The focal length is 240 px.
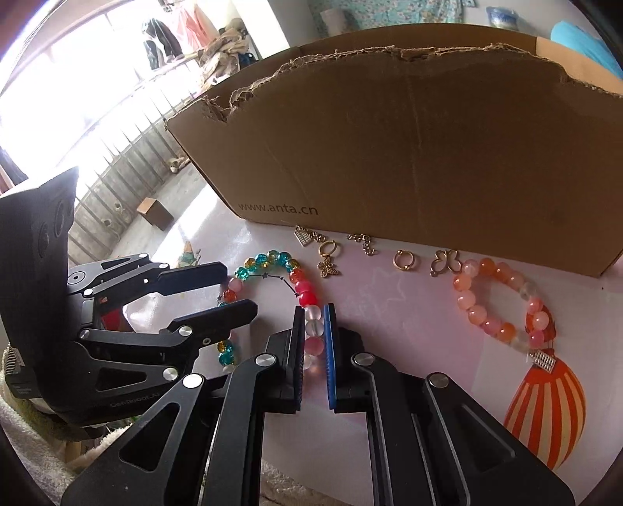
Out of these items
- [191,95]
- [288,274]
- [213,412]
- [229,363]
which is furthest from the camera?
[191,95]

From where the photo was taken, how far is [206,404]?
0.06 meters

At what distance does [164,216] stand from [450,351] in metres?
1.60

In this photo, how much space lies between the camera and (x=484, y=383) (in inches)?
3.63

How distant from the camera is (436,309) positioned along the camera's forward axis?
0.13m

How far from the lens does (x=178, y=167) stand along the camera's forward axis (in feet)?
6.47

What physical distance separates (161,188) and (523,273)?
2.61 metres

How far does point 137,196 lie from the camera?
5.869ft

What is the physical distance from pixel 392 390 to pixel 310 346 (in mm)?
73

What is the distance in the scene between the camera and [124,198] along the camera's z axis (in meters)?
1.66

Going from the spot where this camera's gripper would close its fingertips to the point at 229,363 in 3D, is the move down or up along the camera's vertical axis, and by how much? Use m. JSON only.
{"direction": "down", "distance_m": 0.038}

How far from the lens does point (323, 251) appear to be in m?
0.18

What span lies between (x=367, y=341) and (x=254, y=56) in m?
2.31

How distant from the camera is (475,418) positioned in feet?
0.16

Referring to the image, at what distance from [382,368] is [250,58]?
90.60 inches

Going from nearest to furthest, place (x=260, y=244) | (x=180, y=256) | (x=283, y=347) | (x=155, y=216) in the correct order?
(x=283, y=347) → (x=260, y=244) → (x=180, y=256) → (x=155, y=216)

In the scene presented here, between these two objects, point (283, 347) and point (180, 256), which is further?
point (180, 256)

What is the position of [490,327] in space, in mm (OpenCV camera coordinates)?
(98, 41, 106)

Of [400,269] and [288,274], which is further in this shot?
[288,274]

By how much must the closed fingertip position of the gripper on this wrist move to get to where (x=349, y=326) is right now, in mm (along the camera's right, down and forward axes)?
(18, 7, 14)

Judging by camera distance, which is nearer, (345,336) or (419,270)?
(345,336)

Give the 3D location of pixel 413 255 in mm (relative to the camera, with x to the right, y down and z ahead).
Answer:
(64, 0, 152)

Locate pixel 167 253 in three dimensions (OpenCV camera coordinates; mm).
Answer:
(-197, -3, 269)

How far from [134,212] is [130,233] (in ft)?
0.85

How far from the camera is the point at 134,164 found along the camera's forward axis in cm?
166.9

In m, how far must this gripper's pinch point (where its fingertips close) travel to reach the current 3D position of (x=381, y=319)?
0.04

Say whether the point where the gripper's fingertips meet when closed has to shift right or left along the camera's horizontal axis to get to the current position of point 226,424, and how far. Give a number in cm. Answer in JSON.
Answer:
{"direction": "left", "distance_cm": 2.6}
